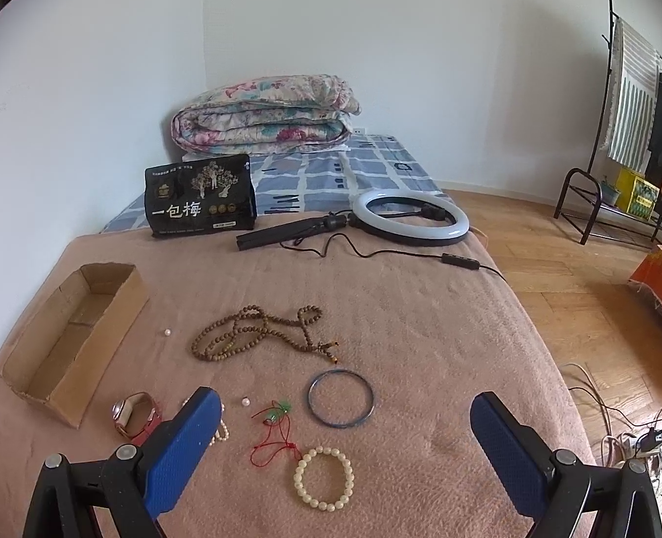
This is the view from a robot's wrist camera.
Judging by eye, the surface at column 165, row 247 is 54.9 cm from the camera.
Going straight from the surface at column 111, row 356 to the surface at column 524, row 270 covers 132.7 cm.
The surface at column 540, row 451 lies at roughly 5.8 cm from the camera.
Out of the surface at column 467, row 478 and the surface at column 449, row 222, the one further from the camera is the surface at column 449, row 222.
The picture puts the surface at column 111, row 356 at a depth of 32.1 cm.
